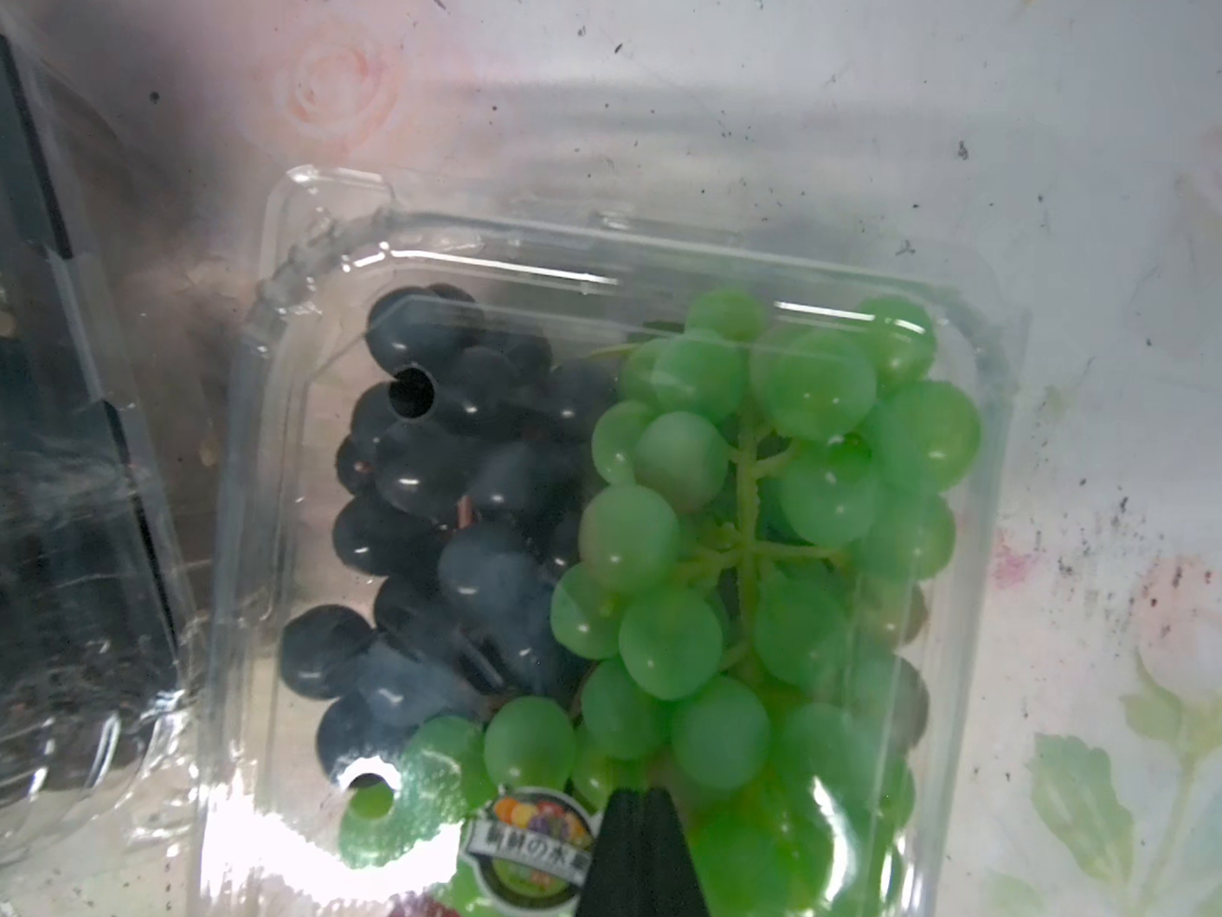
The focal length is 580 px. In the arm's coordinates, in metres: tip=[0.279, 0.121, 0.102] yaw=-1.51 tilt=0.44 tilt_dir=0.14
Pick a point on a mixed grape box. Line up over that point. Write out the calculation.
Mixed grape box: at (615, 469)
Where the gripper would land: (633, 772)
Gap right in the picture ≈ -0.005 m
Gap up in the picture ≈ 0.052 m
Picture right, in the arm's axes = (cos(yaw), sin(yaw)) = (cos(-1.51), sin(-1.51)) = (0.061, -0.998)
Picture up, in the arm's axes = (-sin(yaw), cos(yaw)) = (0.998, 0.061)
Move = gap right * picture right + gap up * picture up = -0.005 * (0.061, -0.998) + 0.052 * (0.998, 0.061) = (0.052, 0.008) m
New position = tip + move = (0.279, 0.121) + (0.052, 0.008) = (0.331, 0.129) m
Length of the move = sqrt(0.052^2 + 0.008^2) = 0.053 m
Lined up before moving (within 0.02 m)? 0.053 >= 0.02, so no
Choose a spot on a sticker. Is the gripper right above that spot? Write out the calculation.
Sticker: at (529, 841)
Where the gripper would land: (633, 772)
Gap right in the picture ≈ -0.017 m
Gap up in the picture ≈ -0.006 m
Picture right, in the arm's axes = (cos(yaw), sin(yaw)) = (cos(-1.51), sin(-1.51)) = (0.061, -0.998)
Picture up, in the arm's axes = (-sin(yaw), cos(yaw)) = (0.998, 0.061)
Move = gap right * picture right + gap up * picture up = -0.017 * (0.061, -0.998) + (-0.006) * (0.998, 0.061) = (-0.007, 0.017) m
New position = tip + move = (0.279, 0.121) + (-0.007, 0.017) = (0.272, 0.138) m
Length of the move = sqrt((-0.007)^2 + 0.017^2) = 0.018 m
Lined up (within 0.02 m)? 0.018 < 0.02, so yes
